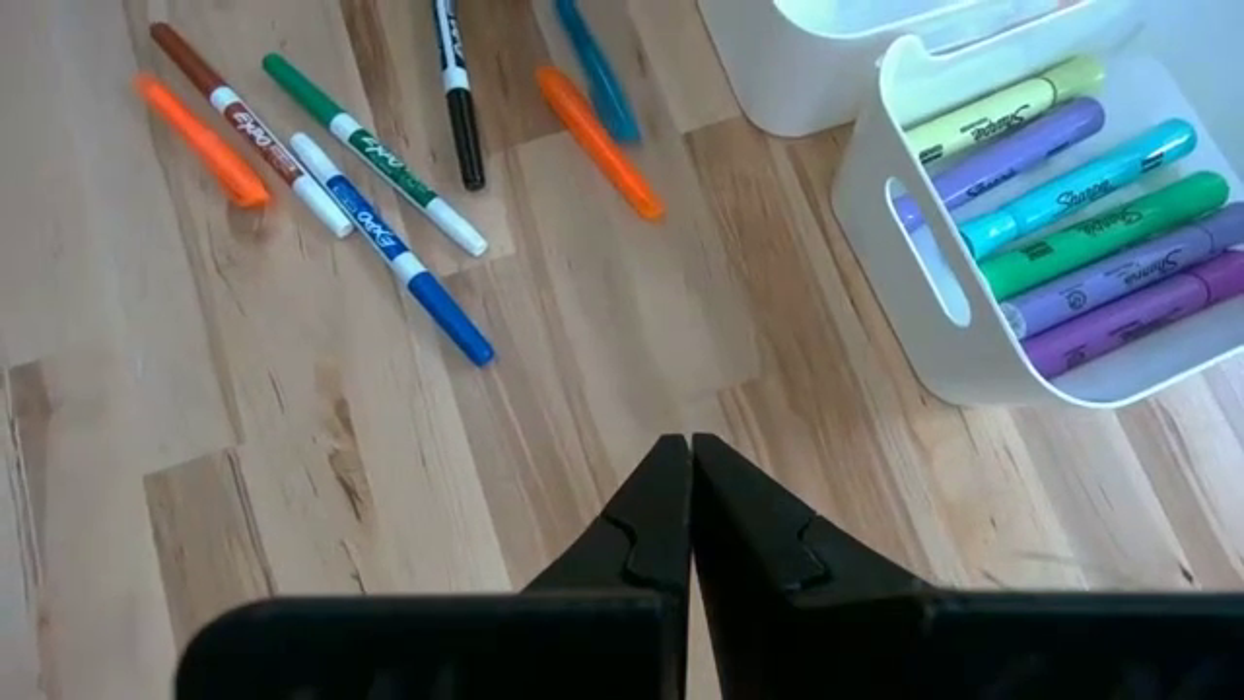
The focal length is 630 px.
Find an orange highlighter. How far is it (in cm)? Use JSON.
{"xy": [564, 96], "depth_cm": 28.5}
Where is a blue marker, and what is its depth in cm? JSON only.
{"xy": [409, 269], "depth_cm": 26.6}
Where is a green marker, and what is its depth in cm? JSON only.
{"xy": [308, 96], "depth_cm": 28.3}
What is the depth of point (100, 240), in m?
0.277
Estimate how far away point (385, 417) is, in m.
0.265
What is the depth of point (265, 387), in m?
0.266
